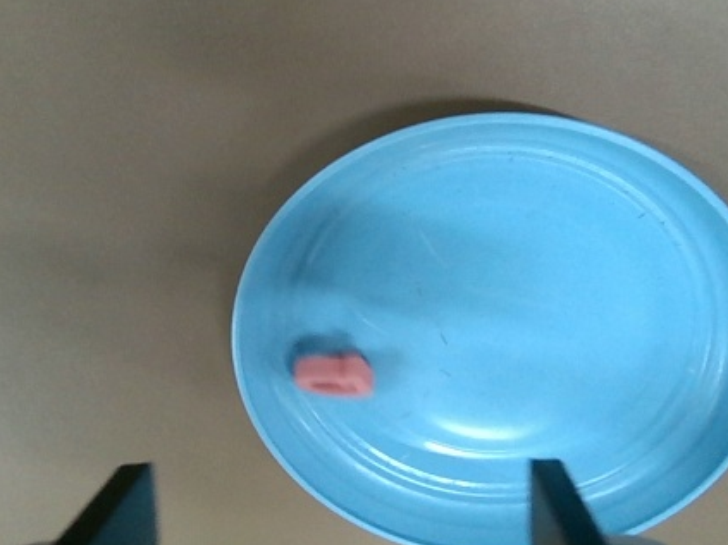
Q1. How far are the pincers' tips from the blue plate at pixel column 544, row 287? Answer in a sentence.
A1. The blue plate at pixel column 544, row 287 lies roughly 119 millimetres from the fingertips.

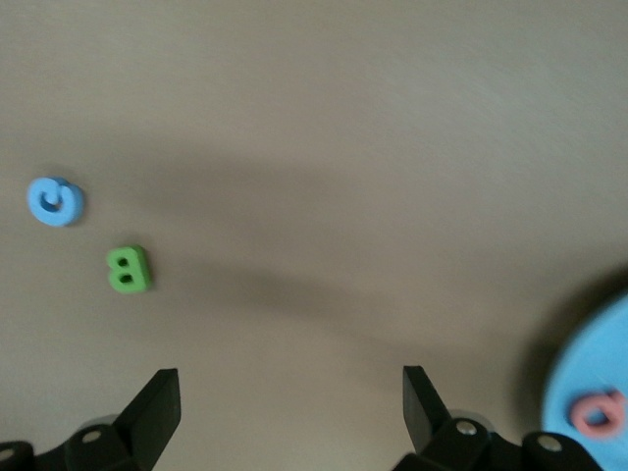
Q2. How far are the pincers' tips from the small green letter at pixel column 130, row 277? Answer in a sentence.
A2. The small green letter at pixel column 130, row 277 lies roughly 155 millimetres from the fingertips.

